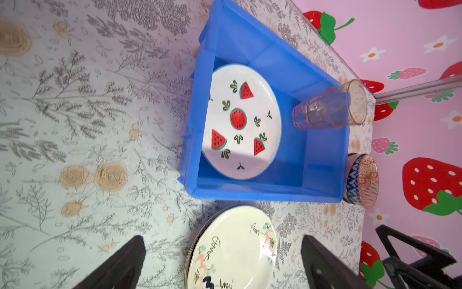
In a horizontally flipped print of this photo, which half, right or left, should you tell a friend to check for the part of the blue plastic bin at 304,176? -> left
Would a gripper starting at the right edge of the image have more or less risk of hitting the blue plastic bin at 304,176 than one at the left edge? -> more
